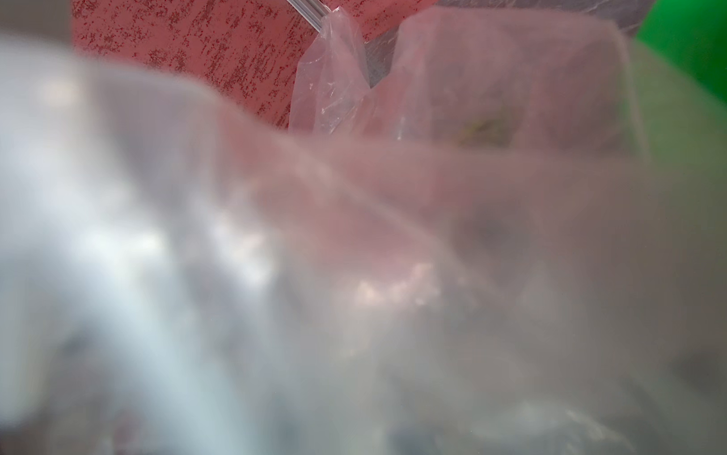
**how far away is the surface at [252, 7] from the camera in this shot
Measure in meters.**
0.570 m

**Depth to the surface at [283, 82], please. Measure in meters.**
0.632 m

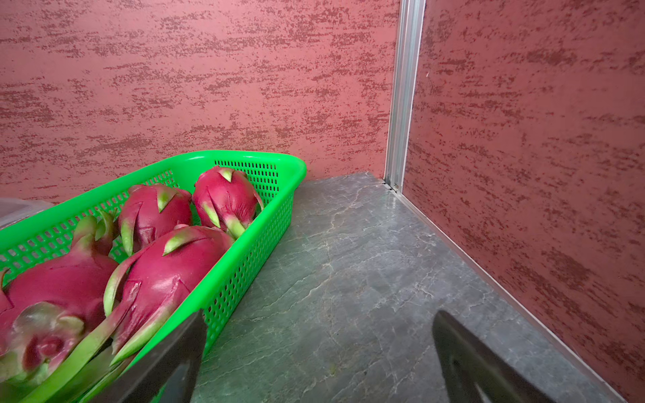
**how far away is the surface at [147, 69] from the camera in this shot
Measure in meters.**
0.367 m

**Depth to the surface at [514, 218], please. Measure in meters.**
0.288 m

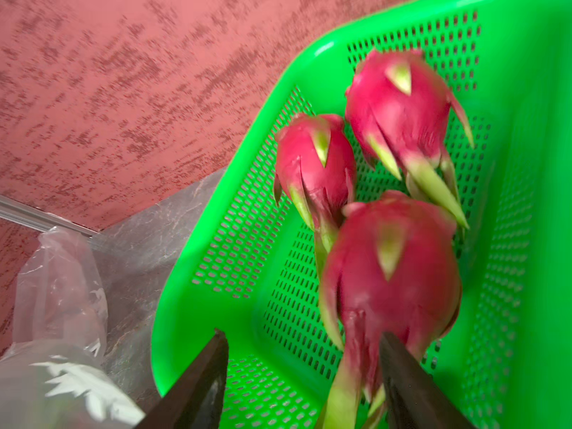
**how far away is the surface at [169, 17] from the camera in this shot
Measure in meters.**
0.291 m

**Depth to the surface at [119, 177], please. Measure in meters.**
0.542 m

